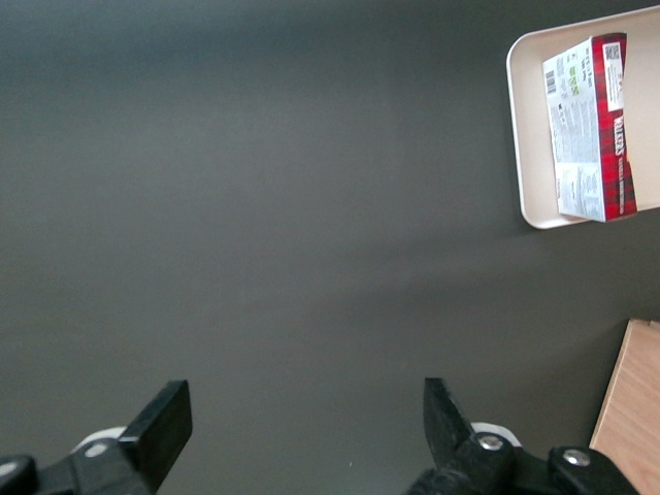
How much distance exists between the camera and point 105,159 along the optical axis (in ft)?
1.856

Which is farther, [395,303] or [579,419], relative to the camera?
[579,419]

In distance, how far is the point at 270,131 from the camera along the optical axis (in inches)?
21.95

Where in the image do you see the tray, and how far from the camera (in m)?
(528,143), 0.561 m

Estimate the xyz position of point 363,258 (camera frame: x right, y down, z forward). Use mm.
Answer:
(45, 8, 596)

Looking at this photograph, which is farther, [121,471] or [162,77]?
[162,77]

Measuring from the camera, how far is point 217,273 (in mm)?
601

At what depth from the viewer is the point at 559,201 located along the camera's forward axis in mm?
579

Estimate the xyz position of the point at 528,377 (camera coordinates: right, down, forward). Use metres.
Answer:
(0.314, 0.201, 0.638)

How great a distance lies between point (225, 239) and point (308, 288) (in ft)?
0.470

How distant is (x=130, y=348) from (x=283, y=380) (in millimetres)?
245

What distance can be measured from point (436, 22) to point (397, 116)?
5.07 inches

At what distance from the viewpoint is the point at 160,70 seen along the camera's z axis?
54.1 centimetres

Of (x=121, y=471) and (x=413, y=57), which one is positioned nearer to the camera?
(x=121, y=471)

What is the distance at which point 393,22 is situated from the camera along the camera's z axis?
0.528 m

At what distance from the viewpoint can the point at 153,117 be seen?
553mm

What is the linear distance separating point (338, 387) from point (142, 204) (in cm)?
40.8

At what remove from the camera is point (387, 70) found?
54.1 cm
